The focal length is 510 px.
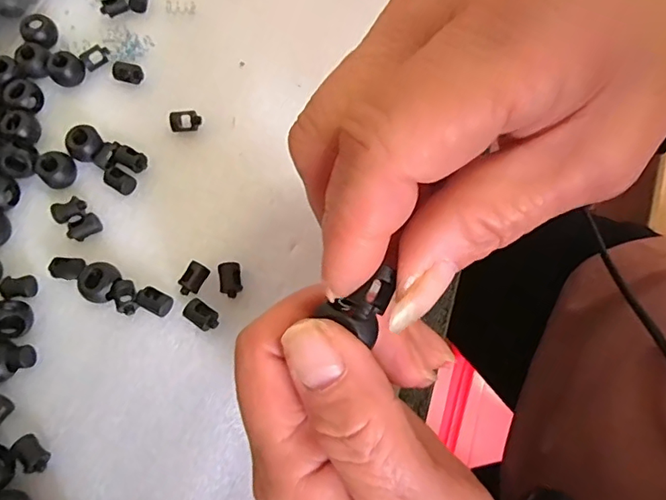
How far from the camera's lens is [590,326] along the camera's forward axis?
345mm

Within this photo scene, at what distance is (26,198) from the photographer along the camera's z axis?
0.24 metres

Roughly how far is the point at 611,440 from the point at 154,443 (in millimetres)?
239

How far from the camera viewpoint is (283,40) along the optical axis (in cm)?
26.6

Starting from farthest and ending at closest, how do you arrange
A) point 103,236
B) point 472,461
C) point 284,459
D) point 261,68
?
1. point 472,461
2. point 261,68
3. point 103,236
4. point 284,459

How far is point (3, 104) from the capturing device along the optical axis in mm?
248

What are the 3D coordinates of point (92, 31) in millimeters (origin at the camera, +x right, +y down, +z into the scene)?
(-130, -118, 271)

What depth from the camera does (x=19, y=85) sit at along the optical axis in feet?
0.82

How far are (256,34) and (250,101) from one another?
42 millimetres

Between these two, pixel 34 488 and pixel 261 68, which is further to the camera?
pixel 261 68

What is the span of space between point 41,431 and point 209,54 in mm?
194

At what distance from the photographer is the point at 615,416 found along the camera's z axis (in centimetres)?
28.6

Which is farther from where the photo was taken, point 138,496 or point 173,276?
point 173,276

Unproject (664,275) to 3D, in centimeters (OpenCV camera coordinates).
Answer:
(22.1, 1.7, 34.5)

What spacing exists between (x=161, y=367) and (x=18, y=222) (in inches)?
3.97

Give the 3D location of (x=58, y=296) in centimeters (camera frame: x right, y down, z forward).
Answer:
(-12.1, 2.0, 22.0)

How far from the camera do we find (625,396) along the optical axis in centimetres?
28.7

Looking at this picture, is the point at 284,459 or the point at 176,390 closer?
the point at 284,459

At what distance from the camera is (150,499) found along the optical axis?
194 mm

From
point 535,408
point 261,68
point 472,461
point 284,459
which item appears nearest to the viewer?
point 284,459

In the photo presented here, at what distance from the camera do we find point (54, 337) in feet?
0.71

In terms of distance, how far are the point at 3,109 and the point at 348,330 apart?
0.733 feet

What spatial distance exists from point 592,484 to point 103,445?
24.9 cm
